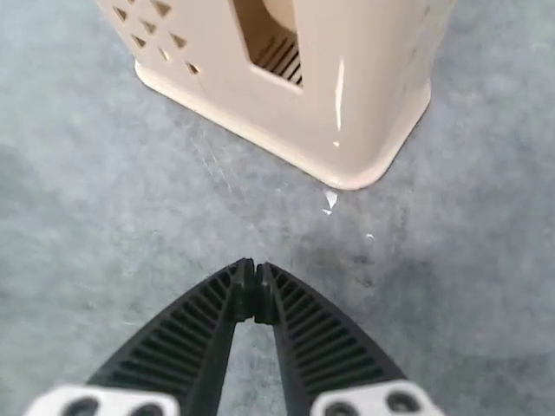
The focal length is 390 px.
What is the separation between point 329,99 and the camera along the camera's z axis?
0.123 m

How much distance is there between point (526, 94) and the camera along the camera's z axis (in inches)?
7.26

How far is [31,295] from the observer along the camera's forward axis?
17.2 centimetres

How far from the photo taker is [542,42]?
19.4cm

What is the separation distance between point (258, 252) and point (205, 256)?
2.4 centimetres

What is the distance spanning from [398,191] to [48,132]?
0.593 feet

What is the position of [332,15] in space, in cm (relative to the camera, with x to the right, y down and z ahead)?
(1.1, -4.6, 9.4)

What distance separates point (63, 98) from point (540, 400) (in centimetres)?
25.9

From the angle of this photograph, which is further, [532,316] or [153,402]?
[532,316]

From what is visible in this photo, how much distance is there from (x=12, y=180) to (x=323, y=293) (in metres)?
0.164

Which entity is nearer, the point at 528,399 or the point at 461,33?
the point at 528,399

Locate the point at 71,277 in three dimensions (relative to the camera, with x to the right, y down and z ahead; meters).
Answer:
(-0.095, 0.031, 0.173)

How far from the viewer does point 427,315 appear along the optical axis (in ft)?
0.496

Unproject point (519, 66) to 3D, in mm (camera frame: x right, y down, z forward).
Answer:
(113, -69, 190)

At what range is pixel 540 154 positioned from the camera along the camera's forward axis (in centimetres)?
17.2

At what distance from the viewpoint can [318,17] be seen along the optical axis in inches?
3.75

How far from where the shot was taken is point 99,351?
0.523ft

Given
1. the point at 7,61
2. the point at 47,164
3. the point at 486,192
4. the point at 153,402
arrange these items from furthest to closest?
the point at 7,61
the point at 47,164
the point at 486,192
the point at 153,402

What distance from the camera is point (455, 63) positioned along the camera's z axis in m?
0.195

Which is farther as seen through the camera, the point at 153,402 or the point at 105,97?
the point at 105,97

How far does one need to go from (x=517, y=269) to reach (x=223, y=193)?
4.99 inches

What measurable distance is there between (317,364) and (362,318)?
0.226 feet

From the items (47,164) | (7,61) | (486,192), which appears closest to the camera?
(486,192)
